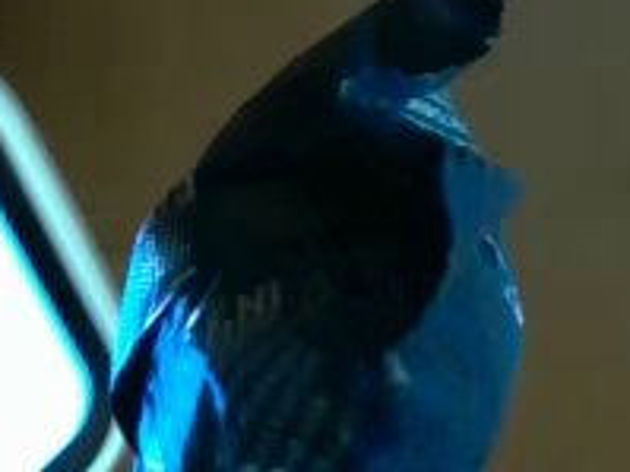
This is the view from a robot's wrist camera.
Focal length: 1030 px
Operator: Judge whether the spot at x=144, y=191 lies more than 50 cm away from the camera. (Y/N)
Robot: N.
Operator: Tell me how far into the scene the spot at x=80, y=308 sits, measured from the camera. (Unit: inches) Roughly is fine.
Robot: 7 in.
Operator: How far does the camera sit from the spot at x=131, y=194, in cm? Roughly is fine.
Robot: 25 cm.
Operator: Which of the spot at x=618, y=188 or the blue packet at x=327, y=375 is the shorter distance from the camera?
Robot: The blue packet at x=327, y=375.
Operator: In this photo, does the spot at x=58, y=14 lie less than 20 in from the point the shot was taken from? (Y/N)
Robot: Y.
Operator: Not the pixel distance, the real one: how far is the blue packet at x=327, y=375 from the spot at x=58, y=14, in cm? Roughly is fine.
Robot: 17 cm.
